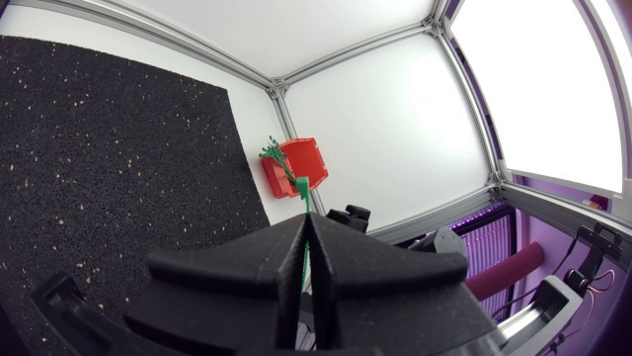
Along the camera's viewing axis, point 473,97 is 676 millimetres out.
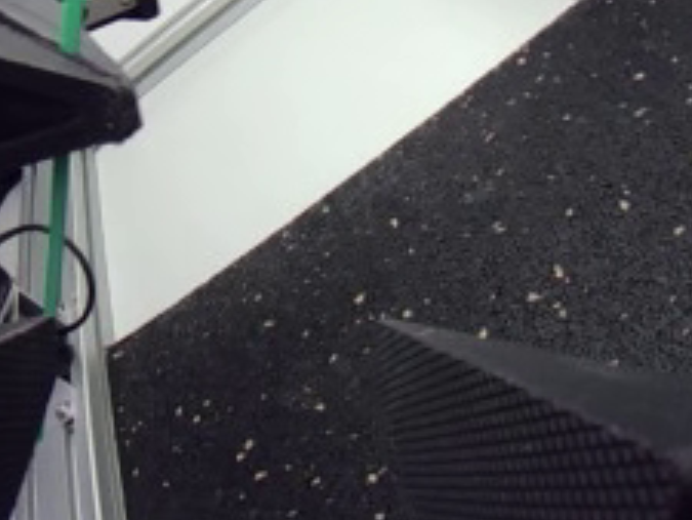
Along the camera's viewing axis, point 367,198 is 456 millimetres out.
